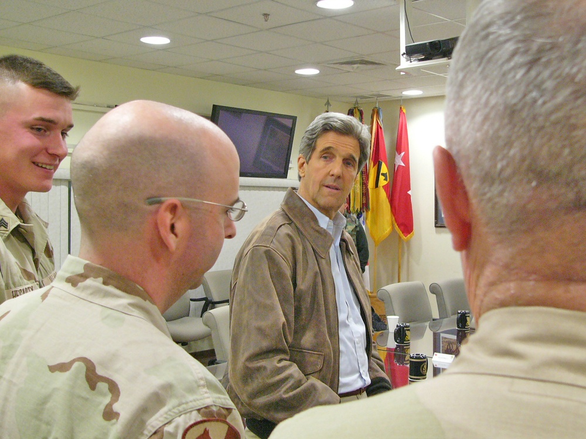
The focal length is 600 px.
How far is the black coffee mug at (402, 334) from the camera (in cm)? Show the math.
Endpoints: (403, 323), (403, 345)
Real span ≈ 12.3 cm
Span in the image = 345 - 323 = 22 px
Distance = focal length · real span / span in the image = 600 · 12.3 / 22 = 335.5 cm
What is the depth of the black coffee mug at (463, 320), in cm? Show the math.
Endpoints: (463, 310), (463, 329)
Real span ≈ 12.3 cm
Span in the image = 329 - 310 = 19 px
Distance = focal length · real span / span in the image = 600 · 12.3 / 19 = 388.4 cm
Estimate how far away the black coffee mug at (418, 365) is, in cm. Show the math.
Endpoints: (417, 353), (417, 381)
Real span ≈ 11.6 cm
Span in the image = 381 - 353 = 28 px
Distance = focal length · real span / span in the image = 600 · 11.6 / 28 = 248.6 cm
